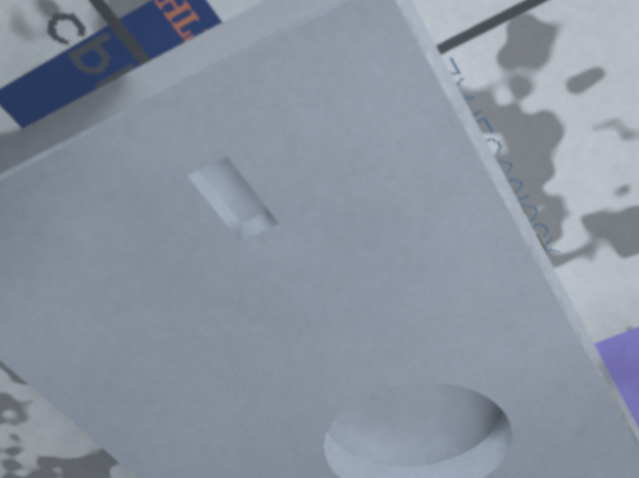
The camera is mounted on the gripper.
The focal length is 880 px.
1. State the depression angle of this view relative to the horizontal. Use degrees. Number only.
49
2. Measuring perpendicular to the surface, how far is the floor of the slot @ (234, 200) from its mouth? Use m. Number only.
0.004
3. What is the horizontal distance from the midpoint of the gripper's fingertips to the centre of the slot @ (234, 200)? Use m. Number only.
0.024
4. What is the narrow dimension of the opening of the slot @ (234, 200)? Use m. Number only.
0.006
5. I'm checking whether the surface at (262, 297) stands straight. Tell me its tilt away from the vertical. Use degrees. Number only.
90
